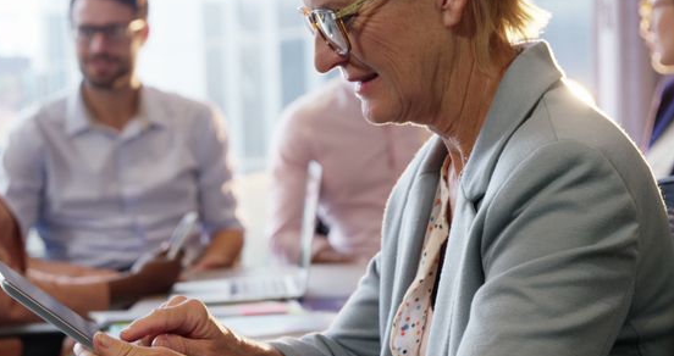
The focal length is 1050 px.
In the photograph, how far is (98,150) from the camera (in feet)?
10.9

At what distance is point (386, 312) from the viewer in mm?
1522

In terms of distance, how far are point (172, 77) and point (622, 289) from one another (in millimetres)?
3968

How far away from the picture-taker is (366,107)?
1.41 metres

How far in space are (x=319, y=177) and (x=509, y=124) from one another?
2.16 meters

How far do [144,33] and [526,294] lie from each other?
2653mm

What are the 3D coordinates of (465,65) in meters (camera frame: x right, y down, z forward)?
(0.16, -0.14, 1.33)

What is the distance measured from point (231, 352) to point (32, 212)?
1.96 m

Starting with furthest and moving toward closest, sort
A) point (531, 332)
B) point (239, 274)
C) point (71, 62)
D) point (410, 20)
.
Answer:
point (71, 62) → point (239, 274) → point (410, 20) → point (531, 332)

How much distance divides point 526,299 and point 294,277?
4.84 ft

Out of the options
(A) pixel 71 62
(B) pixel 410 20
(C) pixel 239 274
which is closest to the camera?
(B) pixel 410 20

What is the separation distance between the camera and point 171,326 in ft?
4.54

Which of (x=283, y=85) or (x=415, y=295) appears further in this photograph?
(x=283, y=85)

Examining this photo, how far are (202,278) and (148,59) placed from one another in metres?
2.46

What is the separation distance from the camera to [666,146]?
3.73 meters

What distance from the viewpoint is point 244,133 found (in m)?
4.97

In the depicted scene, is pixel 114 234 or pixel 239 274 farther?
pixel 114 234

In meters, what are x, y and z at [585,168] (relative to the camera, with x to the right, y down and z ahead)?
(0.26, -0.01, 1.10)

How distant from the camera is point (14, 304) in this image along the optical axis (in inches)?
86.4

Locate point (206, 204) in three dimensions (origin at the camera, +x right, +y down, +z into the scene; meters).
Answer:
(-0.43, 0.09, 3.45)

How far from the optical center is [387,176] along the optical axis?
3.42m

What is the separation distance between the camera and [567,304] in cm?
107

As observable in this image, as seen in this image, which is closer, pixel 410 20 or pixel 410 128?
pixel 410 20
